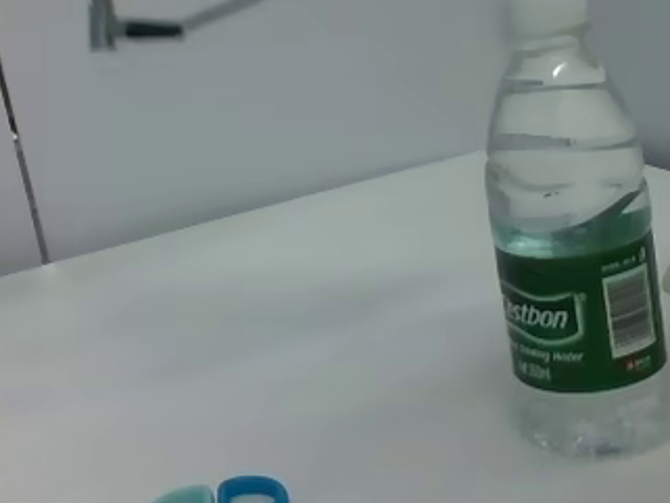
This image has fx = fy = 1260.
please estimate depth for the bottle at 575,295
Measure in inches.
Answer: About 18 in
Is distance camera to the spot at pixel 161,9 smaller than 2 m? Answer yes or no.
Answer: Yes
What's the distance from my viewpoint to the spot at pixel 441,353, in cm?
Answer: About 60 cm
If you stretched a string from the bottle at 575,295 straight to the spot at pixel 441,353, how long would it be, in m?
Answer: About 0.16 m
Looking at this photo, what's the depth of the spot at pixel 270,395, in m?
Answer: About 0.59 m
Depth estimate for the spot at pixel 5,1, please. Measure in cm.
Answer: About 84 cm
